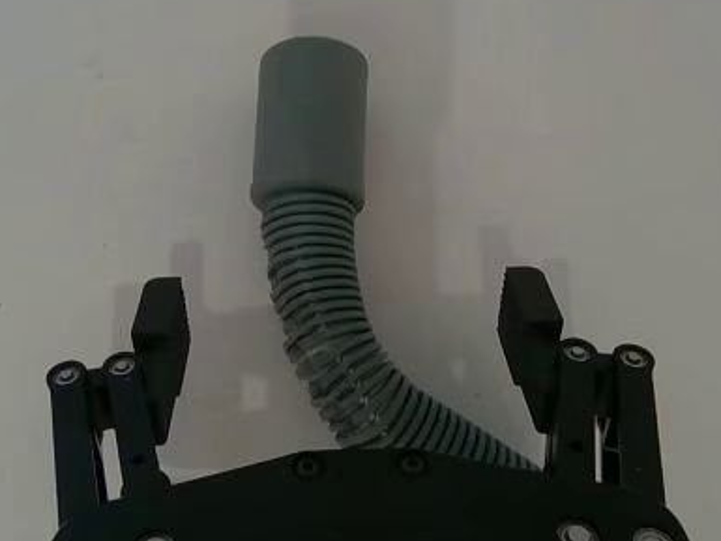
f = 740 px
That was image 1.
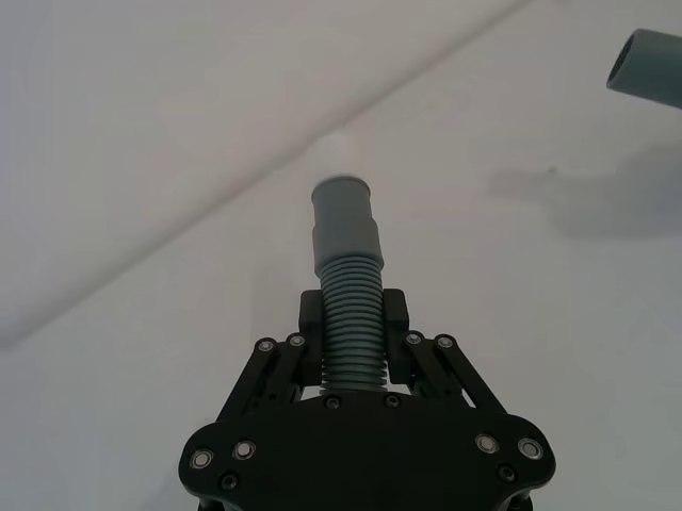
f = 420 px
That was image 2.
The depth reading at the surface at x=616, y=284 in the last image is 22.0cm.
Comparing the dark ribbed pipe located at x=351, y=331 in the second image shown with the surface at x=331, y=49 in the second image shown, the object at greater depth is the surface at x=331, y=49 in the second image shown.
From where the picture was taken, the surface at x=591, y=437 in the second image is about 17.2cm away.
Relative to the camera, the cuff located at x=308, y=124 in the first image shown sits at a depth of 17.1cm.
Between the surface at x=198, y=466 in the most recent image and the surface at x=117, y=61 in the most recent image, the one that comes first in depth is the surface at x=198, y=466 in the most recent image.
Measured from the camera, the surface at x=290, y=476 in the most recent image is 9.7cm away.
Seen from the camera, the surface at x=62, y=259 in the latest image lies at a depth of 27.5cm.
